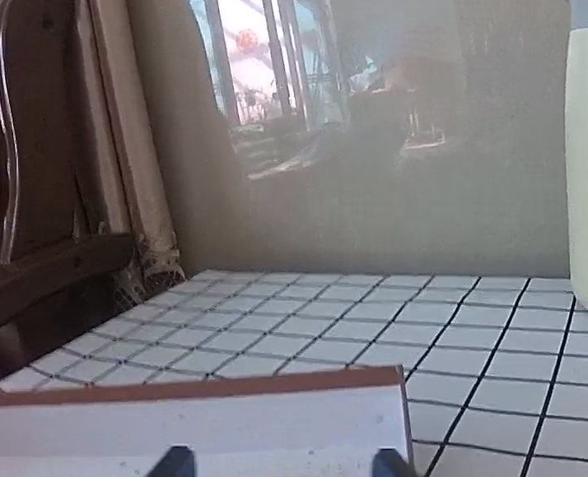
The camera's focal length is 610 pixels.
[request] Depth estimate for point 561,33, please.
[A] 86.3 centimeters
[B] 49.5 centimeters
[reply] B
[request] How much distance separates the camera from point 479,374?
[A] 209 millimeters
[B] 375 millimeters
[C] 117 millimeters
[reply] B
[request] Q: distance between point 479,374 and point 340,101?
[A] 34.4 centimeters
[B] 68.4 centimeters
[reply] A
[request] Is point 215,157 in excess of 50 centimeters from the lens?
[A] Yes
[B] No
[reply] A
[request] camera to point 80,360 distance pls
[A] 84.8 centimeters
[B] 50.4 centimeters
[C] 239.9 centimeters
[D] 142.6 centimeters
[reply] B
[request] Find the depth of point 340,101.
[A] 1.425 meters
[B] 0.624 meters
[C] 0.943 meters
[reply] B
